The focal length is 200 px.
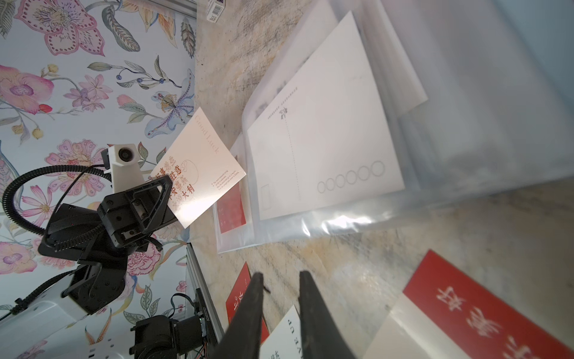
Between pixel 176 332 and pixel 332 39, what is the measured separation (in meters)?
0.590

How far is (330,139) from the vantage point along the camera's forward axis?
123mm

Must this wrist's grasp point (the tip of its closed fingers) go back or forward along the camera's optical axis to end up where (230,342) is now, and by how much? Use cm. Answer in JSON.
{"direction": "back", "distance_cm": 3.7}

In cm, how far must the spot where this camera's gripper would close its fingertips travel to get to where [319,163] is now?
7.1

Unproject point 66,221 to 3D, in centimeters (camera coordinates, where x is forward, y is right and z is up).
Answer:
(27.8, -29.6, -6.4)

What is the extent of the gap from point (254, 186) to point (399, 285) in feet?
0.480

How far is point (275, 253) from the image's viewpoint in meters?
0.234

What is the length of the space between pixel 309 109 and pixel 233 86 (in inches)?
9.78

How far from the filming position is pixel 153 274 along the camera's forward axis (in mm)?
718

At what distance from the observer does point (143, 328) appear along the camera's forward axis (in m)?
0.424

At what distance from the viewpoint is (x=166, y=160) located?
10.75 inches

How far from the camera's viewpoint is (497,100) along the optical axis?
0.274ft

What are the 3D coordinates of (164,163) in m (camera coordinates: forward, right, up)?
(0.275, -0.159, 0.011)

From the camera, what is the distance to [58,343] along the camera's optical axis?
1.979 feet

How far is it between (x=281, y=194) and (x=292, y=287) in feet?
0.332

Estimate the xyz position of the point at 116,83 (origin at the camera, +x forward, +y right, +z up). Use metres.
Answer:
(0.571, -0.467, 0.235)

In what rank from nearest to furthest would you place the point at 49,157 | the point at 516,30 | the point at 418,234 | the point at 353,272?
1. the point at 516,30
2. the point at 418,234
3. the point at 353,272
4. the point at 49,157

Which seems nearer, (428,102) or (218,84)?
(428,102)

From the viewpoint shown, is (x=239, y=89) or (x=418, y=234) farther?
(x=239, y=89)

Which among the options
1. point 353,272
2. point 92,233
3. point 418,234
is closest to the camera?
point 418,234

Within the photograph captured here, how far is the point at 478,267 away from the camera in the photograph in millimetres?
90

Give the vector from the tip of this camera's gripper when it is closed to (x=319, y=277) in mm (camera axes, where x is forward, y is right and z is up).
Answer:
(78, 34, -34)

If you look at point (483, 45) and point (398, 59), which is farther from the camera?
point (398, 59)

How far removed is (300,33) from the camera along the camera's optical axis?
0.497 feet

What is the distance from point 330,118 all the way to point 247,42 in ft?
0.798

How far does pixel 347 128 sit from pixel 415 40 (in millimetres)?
55

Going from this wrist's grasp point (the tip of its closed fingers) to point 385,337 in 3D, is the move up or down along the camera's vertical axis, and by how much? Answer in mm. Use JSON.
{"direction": "down", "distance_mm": 46}
